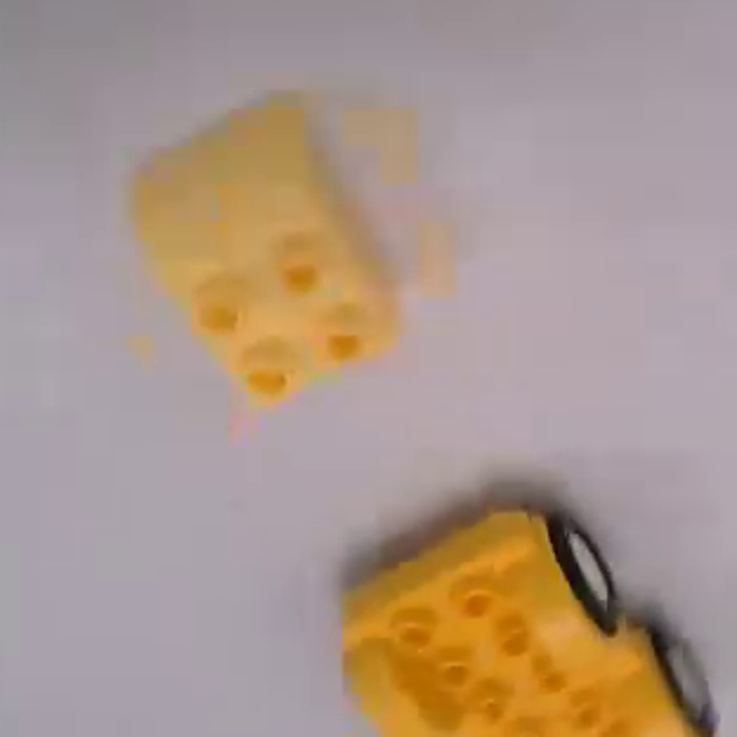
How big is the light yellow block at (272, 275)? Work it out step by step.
Real span ≈ 4.8 cm
Edge pixels: (203, 132), (320, 375)
Span in pixels = sqrt((320 - 203)^2 + (375 - 132)^2) = 270 px
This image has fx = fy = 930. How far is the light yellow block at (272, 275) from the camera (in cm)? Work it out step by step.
Depth = focal length * real span / span in pixels = 930 * 4.8 / 270 = 16.5 cm
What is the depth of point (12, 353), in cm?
18.8
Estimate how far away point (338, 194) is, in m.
0.166
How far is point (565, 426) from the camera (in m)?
0.200
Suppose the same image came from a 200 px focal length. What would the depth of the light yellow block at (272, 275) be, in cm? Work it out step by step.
Depth = focal length * real span / span in pixels = 200 * 4.8 / 270 = 3.6 cm
